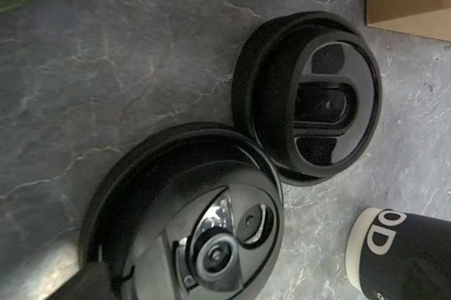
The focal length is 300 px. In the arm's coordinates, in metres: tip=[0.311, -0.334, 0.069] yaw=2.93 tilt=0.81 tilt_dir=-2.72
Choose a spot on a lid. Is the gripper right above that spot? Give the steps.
Lid: pixel (306, 83)
Where the gripper would land: (203, 253)
Error right in the picture ~ 0.055 m
Error up in the picture ~ 0.062 m
Picture right, in the arm's axes = (cos(yaw), sin(yaw)) = (cos(2.93), sin(2.93)) = (-0.978, 0.210)
Picture up, in the arm's axes = (-sin(yaw), cos(yaw)) = (-0.210, -0.978)
Move = error right * picture right + error up * picture up = 0.055 * (-0.978, 0.210) + 0.062 * (-0.210, -0.978) = (-0.067, -0.049) m
Target = tip + move = (0.311, -0.334) + (-0.067, -0.049) = (0.244, -0.383) m
Length of the move = sqrt((-0.067)**2 + (-0.049)**2) = 0.083 m
Lined up (within 0.02 m)? 0.083 >= 0.02, so no
